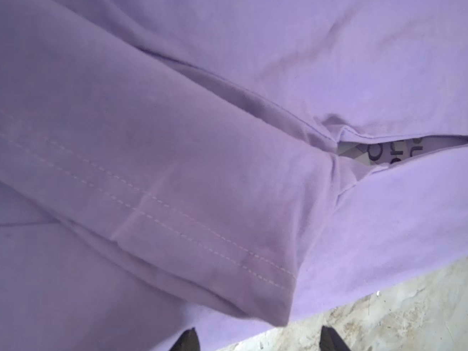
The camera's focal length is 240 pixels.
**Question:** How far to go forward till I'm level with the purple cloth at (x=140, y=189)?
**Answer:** Moving straight along its axis, the tool tip reaches the level of the purple cloth after 30 mm.

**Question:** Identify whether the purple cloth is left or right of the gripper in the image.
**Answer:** Relative to my fingers, the purple cloth is on my left.

